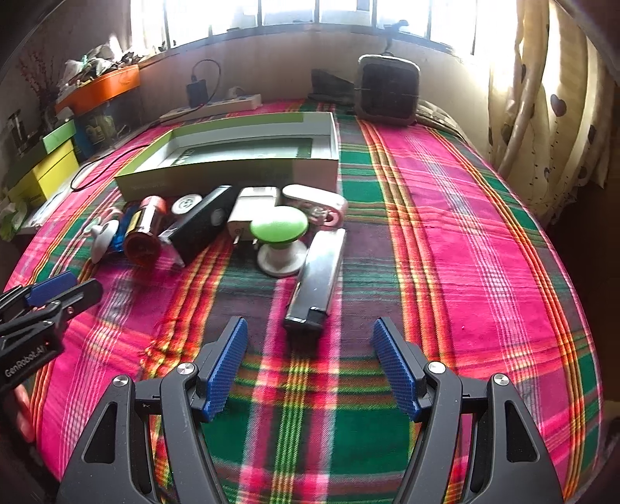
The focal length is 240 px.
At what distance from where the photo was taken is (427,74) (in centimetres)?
40.7

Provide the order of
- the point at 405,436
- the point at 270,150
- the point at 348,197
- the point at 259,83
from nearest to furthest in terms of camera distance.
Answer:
the point at 405,436 < the point at 348,197 < the point at 270,150 < the point at 259,83

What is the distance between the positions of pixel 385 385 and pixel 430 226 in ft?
0.441

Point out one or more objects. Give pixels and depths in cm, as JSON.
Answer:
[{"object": "white charger", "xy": [252, 207], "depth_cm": 16.4}, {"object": "green-topped knob", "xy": [279, 235], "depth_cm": 13.2}, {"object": "small heater", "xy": [387, 90], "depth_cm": 32.0}, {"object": "silver-black bar", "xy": [318, 275], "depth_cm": 13.8}]

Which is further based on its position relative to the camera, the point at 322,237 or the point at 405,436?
the point at 322,237

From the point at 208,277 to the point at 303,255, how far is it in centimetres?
6.5

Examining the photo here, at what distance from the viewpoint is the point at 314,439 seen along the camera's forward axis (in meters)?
0.086

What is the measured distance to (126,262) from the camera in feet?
0.509

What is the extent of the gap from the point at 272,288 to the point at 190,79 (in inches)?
26.59

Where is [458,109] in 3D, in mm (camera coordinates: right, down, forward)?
(406, -408, 453)

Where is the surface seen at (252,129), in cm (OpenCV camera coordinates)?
(-7.9, -18.1, 29.0)

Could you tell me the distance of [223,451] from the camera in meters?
0.079

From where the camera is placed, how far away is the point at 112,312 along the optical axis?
0.125 m

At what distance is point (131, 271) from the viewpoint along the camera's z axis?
0.489 ft

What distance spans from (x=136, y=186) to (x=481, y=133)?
790 mm

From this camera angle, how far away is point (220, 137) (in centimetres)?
29.6

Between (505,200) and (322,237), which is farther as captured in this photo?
(505,200)

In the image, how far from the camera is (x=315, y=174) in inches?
7.50
